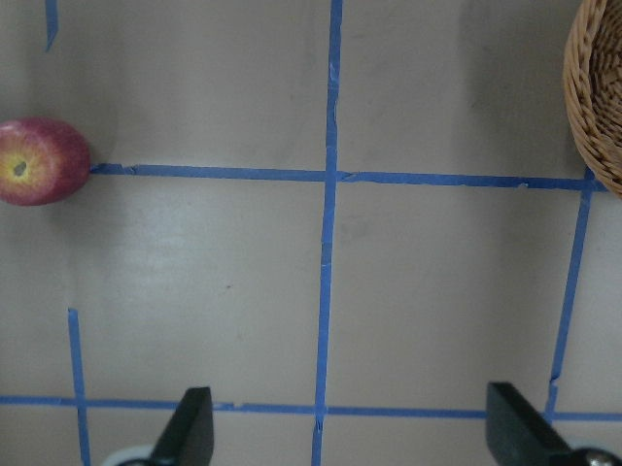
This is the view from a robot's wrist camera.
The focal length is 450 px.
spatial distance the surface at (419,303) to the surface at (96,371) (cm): 32.9
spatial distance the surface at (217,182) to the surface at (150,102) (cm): 9.0
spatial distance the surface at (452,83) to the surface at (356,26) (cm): 9.6
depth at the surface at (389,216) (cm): 41.9
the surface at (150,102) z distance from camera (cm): 39.8
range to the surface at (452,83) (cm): 39.3
